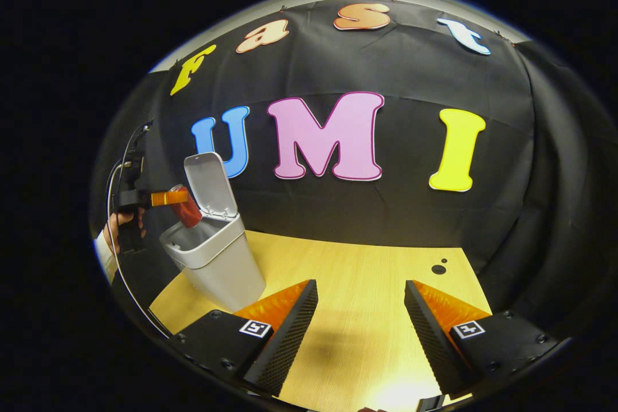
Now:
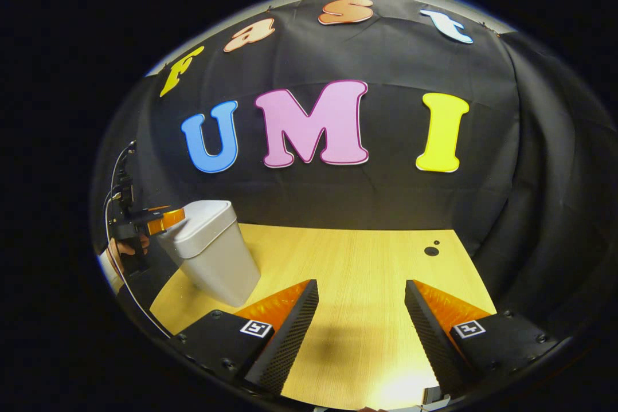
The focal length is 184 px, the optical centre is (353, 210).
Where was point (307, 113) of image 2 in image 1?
[321, 125]
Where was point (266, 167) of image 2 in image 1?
[277, 178]
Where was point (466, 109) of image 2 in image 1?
[483, 126]
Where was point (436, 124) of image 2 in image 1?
[452, 141]
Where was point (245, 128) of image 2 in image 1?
[257, 136]
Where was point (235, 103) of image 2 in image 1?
[247, 109]
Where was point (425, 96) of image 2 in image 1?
[442, 112]
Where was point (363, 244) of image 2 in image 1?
[370, 260]
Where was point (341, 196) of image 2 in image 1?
[351, 211]
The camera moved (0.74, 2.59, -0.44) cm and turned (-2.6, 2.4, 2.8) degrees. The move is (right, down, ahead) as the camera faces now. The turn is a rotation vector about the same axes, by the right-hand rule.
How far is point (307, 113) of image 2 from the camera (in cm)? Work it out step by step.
In image 1: (321, 125)
Lens distortion: too large to triangulate
Depth ~ 39.9 cm
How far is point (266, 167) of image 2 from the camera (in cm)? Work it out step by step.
In image 1: (277, 178)
Lens distortion: too large to triangulate
Depth ~ 50.5 cm
